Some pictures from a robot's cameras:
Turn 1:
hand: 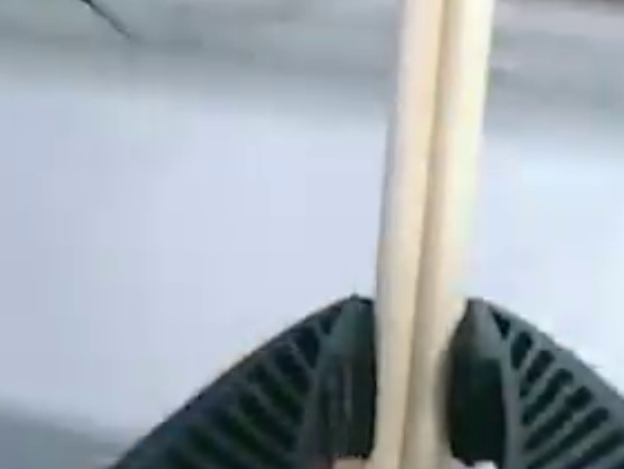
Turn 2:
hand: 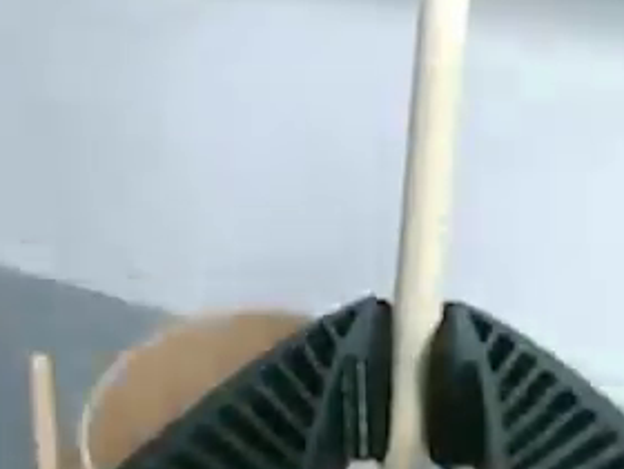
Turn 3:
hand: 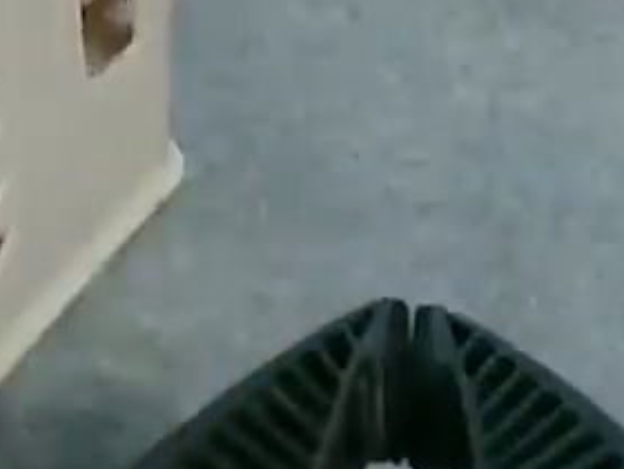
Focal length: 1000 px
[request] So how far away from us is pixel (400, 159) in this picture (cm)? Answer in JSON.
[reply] {"estimate_cm": 31.0}
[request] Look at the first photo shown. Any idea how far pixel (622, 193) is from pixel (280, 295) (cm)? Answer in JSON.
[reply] {"estimate_cm": 18.8}
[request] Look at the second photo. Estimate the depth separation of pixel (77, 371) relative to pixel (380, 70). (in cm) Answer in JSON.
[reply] {"estimate_cm": 8.7}
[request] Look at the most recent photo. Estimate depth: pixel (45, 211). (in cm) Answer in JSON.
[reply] {"estimate_cm": 24.8}
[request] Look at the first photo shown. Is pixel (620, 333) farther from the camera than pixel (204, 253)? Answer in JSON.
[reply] {"estimate": false}
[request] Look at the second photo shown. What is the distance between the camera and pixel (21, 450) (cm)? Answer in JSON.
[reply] {"estimate_cm": 50.1}
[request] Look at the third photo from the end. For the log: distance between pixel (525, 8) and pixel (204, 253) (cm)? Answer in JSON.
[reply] {"estimate_cm": 22.6}
